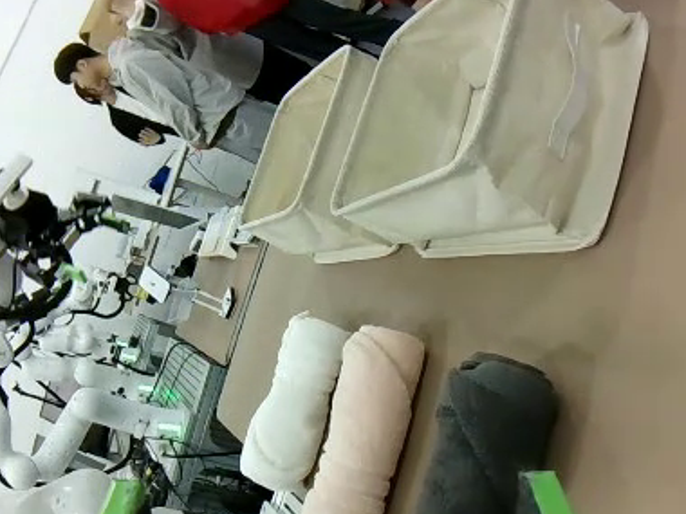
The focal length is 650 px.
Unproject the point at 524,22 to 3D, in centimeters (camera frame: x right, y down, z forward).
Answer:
(12.9, -17.1, 44.1)

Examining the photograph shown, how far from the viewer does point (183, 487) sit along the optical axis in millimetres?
2087

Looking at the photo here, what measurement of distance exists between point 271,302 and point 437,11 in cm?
68.6

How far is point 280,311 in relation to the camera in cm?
111.5

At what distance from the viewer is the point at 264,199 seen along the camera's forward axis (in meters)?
0.977

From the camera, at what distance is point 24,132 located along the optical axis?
4293mm

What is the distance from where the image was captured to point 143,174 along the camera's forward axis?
4657 millimetres

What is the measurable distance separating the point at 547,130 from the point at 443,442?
23.3cm

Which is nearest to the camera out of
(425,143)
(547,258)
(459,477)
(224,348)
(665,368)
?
(665,368)

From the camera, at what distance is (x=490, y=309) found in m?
0.568

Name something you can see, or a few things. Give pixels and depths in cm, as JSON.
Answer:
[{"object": "dark grey towel", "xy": [473, 489], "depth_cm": 40.4}, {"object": "white towel", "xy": [289, 397], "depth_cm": 74.6}, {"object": "cream-pink towel", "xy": [363, 435], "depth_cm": 58.1}]

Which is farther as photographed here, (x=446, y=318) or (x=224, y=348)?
(x=224, y=348)

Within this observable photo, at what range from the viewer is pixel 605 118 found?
18.72 inches

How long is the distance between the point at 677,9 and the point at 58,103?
464.3 cm

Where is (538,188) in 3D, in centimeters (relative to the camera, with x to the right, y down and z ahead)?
(13.8, -5.0, 45.0)

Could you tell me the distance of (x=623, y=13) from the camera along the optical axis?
1.623 ft

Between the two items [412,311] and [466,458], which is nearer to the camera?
[466,458]

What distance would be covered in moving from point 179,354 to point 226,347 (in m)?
0.608
